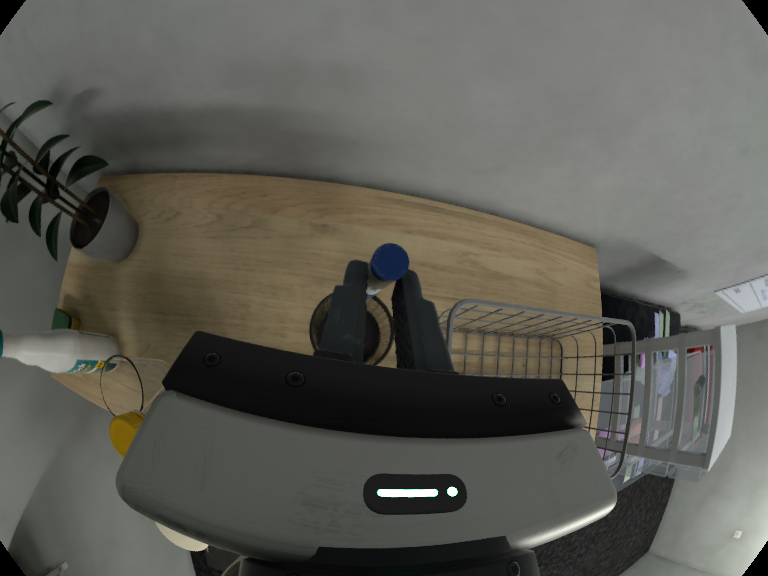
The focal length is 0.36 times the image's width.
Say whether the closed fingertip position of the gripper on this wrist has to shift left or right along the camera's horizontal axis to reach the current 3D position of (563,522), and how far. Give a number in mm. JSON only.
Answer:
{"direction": "right", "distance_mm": 39}

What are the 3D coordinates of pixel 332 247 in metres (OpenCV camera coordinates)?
(-0.071, -0.056, 0.376)

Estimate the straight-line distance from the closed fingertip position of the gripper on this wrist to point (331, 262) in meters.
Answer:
0.231

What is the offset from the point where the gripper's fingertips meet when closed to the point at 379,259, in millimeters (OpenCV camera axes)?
(0, -8, -30)

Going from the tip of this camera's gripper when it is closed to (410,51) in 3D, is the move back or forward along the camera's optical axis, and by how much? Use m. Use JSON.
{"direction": "forward", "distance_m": 0.029}

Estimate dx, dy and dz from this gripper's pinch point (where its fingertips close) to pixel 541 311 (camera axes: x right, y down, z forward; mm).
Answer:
(156, 27, 88)

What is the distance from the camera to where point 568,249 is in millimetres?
456

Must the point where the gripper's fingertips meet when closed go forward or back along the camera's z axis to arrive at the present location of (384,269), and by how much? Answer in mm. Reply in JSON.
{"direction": "back", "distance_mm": 30}

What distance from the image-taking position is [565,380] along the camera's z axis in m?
0.393

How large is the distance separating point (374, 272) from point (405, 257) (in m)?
0.016

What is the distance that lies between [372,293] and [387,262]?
0.076 meters

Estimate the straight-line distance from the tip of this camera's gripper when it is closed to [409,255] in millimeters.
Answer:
246

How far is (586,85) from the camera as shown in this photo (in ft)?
0.542

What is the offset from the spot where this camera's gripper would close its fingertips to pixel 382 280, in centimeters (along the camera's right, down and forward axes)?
(0.1, 0.1, -2.5)

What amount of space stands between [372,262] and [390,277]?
0.41 inches

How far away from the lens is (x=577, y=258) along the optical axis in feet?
1.497

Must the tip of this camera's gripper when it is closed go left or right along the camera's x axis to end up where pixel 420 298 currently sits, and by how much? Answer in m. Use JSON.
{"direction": "right", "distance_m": 0.019}

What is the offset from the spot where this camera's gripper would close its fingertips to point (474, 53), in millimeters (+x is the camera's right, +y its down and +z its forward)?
(82, -202, 20)

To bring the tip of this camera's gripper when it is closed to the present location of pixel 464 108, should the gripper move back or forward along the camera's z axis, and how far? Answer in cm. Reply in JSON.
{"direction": "forward", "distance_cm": 8.8}

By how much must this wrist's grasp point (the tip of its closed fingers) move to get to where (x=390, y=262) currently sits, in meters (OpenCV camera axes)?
(0.005, -0.007, -0.029)
